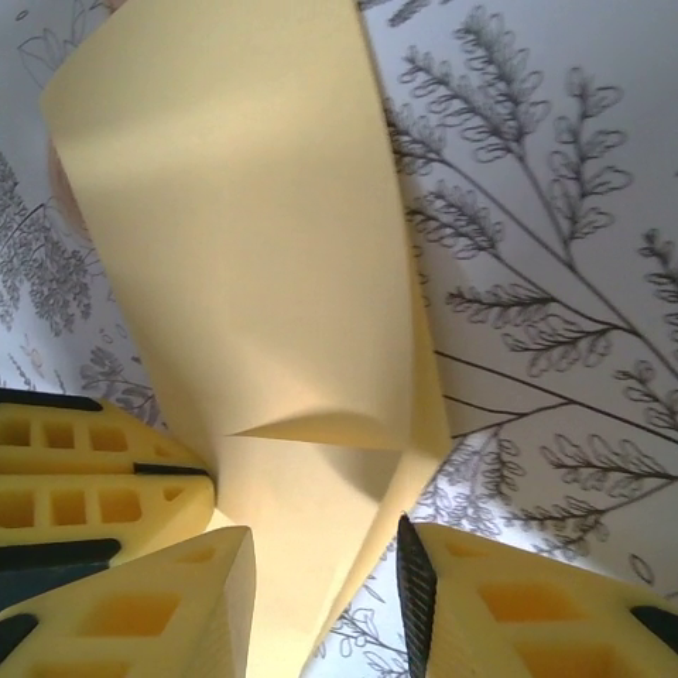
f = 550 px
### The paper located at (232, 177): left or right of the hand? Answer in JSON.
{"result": "left"}

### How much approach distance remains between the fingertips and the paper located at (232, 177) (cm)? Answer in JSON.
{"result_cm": 5.3}

